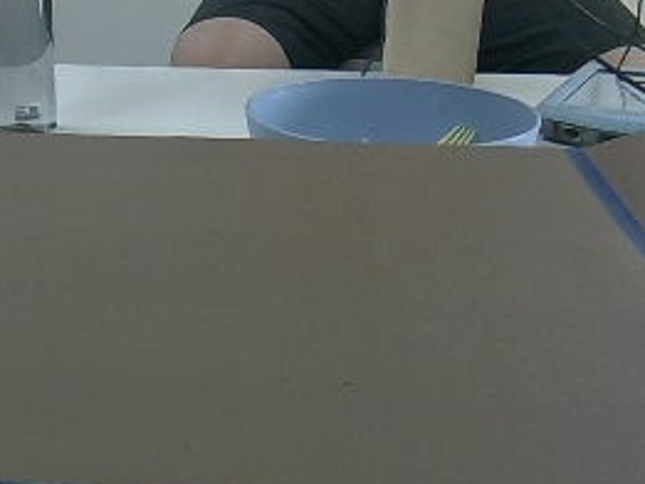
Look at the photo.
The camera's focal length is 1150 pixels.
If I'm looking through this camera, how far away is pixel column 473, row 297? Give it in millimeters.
495 mm.
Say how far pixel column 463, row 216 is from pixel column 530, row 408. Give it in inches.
7.9 in.
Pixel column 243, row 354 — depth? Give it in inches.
17.0 in.
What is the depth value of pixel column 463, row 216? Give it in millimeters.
594 mm.
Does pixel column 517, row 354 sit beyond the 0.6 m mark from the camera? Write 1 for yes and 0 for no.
0
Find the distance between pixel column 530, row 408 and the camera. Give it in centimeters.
40.5 cm.
